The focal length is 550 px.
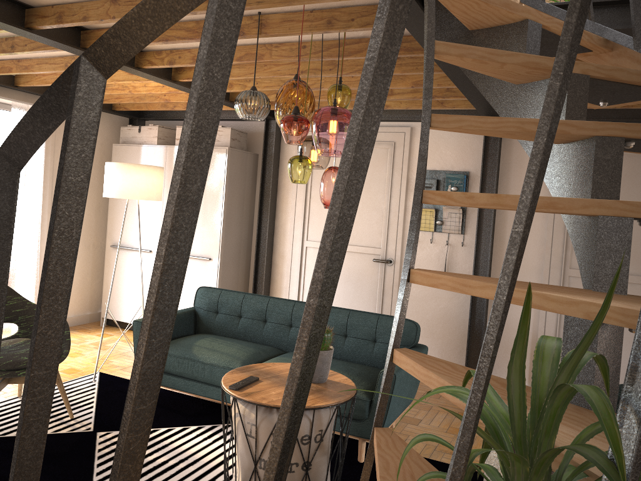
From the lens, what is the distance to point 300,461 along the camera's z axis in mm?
2486

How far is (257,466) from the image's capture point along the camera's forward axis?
8.21 ft

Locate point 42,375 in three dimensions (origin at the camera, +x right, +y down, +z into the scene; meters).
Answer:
(-0.39, 0.23, 0.79)

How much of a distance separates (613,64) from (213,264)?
4.07 meters

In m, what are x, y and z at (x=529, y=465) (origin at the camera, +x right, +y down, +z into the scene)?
(0.30, 0.36, 0.80)

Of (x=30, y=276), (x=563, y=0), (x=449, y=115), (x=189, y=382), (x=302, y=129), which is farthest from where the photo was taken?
(x=30, y=276)

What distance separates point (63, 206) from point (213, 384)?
3163 millimetres

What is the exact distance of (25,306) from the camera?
386 cm

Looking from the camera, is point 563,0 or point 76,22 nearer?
point 76,22

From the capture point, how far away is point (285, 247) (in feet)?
19.0

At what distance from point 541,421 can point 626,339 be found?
4.27 meters

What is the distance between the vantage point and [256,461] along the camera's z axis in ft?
8.21

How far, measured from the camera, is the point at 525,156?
189 inches

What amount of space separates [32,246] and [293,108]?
3728 mm

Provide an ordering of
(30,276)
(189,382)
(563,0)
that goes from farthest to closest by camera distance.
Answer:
1. (30,276)
2. (563,0)
3. (189,382)

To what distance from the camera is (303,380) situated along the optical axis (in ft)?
2.06

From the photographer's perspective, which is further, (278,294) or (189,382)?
(278,294)

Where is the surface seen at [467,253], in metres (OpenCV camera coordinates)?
(1.32, 0.33, 5.00)

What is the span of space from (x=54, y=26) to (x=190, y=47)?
90 cm

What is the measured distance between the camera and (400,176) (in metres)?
5.24

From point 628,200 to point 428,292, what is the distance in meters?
1.82

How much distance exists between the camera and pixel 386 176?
17.5ft
